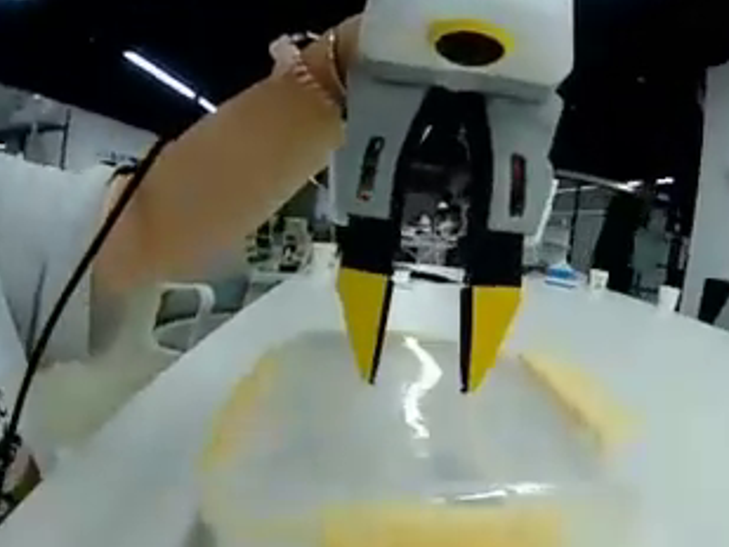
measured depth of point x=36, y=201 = 31 centimetres
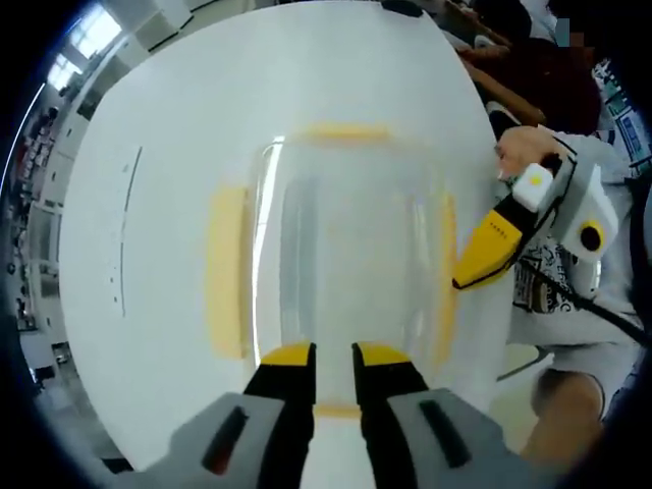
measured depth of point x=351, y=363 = 20 centimetres
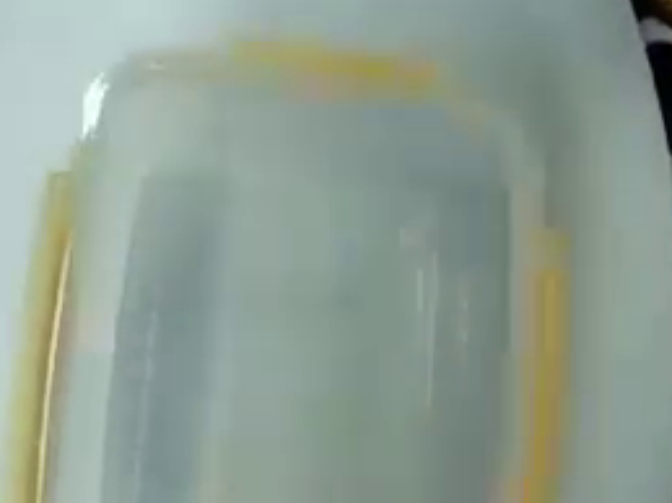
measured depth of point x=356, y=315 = 21 centimetres
